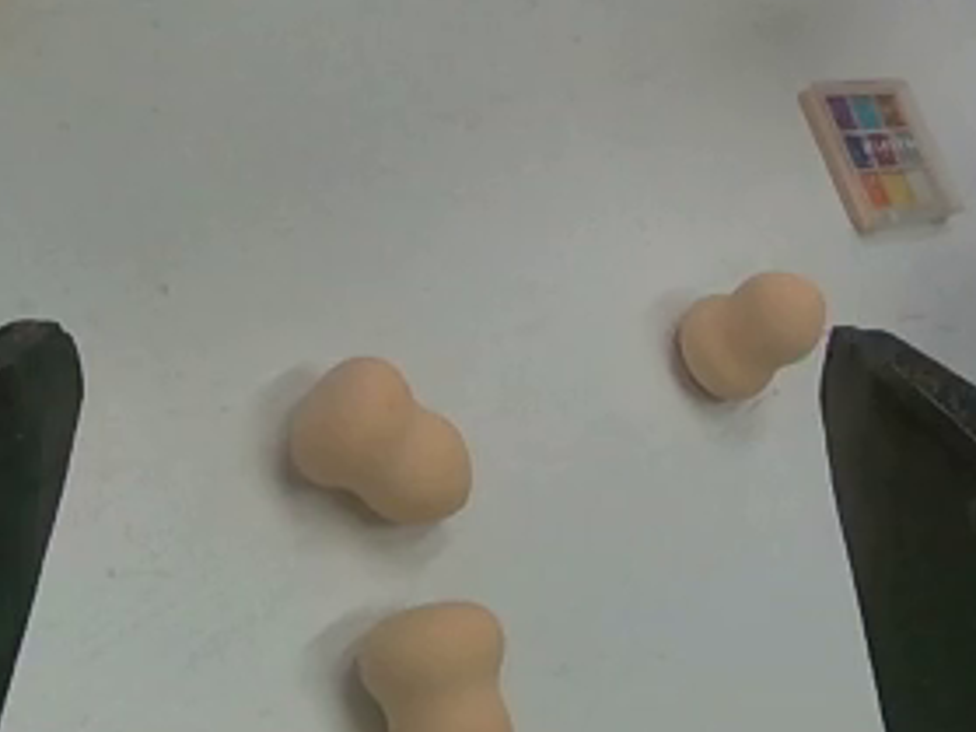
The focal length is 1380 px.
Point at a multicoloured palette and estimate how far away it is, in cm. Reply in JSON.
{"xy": [879, 152], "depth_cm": 63.5}
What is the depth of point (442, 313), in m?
0.452
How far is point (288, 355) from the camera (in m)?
0.412
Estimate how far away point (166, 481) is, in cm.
37.2
